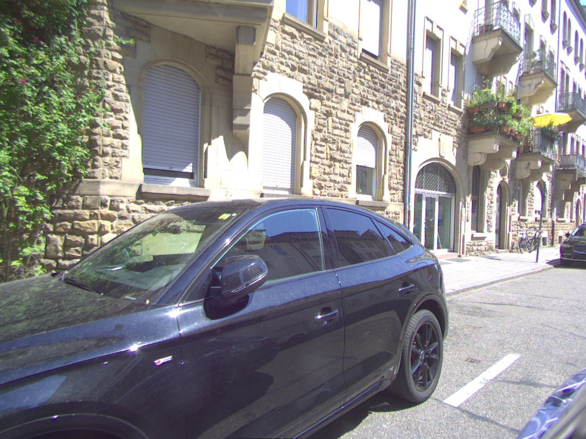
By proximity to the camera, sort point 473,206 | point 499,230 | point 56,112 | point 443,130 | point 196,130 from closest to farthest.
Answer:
point 56,112
point 196,130
point 443,130
point 473,206
point 499,230

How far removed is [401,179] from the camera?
35.9ft

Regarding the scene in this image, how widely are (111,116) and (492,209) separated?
608 inches

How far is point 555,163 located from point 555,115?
5.45 meters

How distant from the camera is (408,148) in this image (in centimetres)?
1114

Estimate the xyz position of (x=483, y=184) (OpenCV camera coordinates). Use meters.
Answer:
(7.92, -1.40, 15.72)

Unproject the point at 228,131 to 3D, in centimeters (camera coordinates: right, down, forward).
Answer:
(-122, -161, 677)

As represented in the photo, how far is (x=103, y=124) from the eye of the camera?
5015 mm

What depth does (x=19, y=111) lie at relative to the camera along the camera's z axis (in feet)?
15.9

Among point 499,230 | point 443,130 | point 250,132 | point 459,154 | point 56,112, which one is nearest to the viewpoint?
point 56,112

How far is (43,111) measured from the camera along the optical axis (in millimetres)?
4538

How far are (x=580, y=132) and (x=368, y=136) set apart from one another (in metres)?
24.9

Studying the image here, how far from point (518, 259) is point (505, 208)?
15.1ft

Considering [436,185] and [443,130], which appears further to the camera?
[436,185]

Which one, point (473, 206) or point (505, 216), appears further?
point (505, 216)

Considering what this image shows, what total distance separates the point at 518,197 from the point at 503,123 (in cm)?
599

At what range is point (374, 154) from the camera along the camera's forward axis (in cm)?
1039

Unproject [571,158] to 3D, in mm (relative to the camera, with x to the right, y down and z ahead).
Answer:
(16699, -3532, 22983)

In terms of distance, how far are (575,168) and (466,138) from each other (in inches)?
527

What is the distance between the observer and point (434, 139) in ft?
40.5

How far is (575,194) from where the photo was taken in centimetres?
2499

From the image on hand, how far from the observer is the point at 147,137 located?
232 inches

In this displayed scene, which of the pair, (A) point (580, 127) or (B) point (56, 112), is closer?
(B) point (56, 112)
